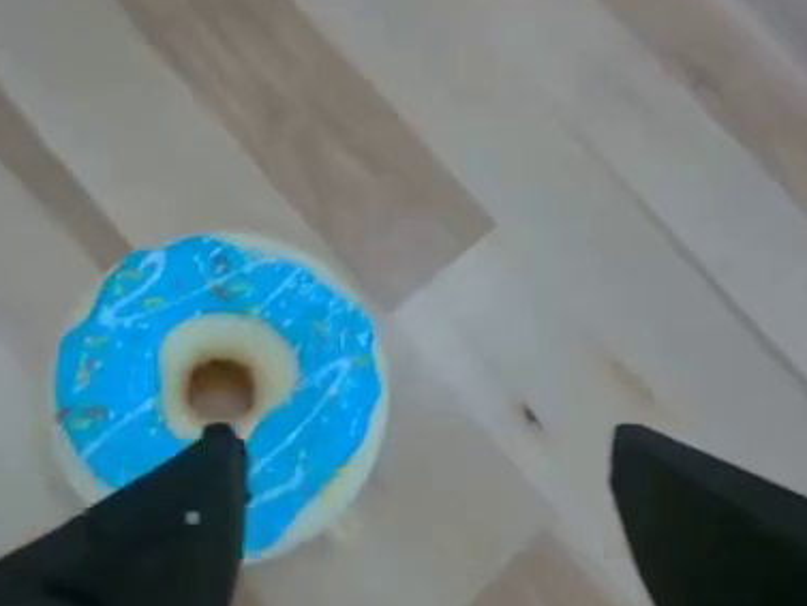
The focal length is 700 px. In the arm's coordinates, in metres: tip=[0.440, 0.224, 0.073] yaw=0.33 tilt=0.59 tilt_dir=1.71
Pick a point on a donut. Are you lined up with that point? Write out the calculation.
Donut: at (219, 305)
Spot straight below the gripper: (376, 463)
Offset right in the picture: about -0.040 m
Offset up in the picture: about 0.038 m
Picture right, in the arm's axes = (cos(yaw), sin(yaw)) = (cos(0.33), sin(0.33)) = (0.946, 0.324)
Picture up, in the arm's axes = (-sin(yaw), cos(yaw)) = (-0.324, 0.946)
Move = offset right * picture right + offset up * picture up = -0.040 * (0.946, 0.324) + 0.038 * (-0.324, 0.946) = (-0.050, 0.023) m
New position = tip + move = (0.440, 0.224) + (-0.050, 0.023) = (0.390, 0.247) m
Length of the move = sqrt((-0.050)^2 + 0.023^2) = 0.055 m
Lined up (within 0.02 m)? 0.055 >= 0.02, so no
